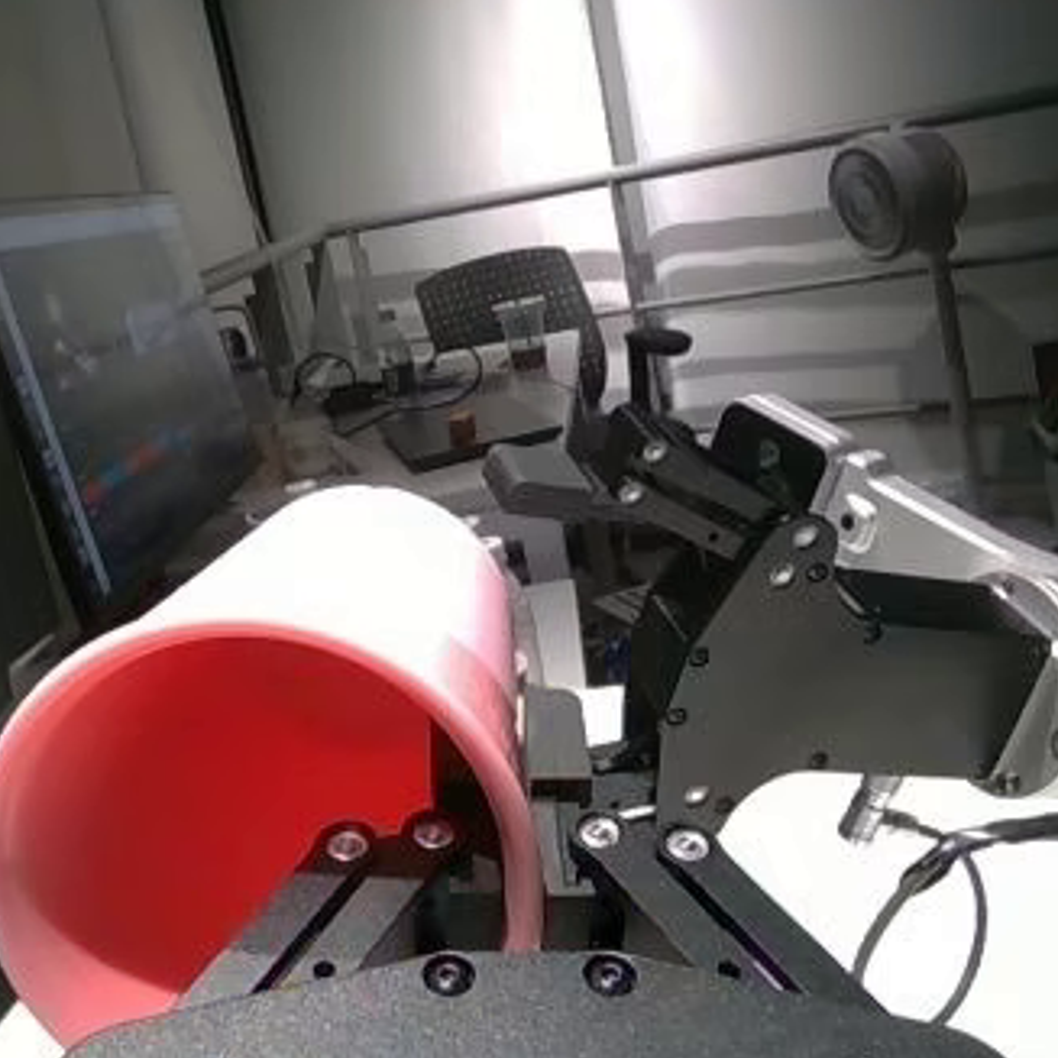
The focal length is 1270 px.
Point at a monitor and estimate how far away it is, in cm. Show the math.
Location: (85, 299)
Edge pixels: (54, 202), (170, 552)
Size in pixels = √((170 - 54)² + (552 - 202)²) = 369 px
Actual size ≈ 35.5 cm
Distance = focal length × actual size / size in pixels = 1270 × 35.5 / 369 = 122.2 cm
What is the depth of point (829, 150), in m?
3.04
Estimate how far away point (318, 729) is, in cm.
21.1
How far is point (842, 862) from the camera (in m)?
0.58
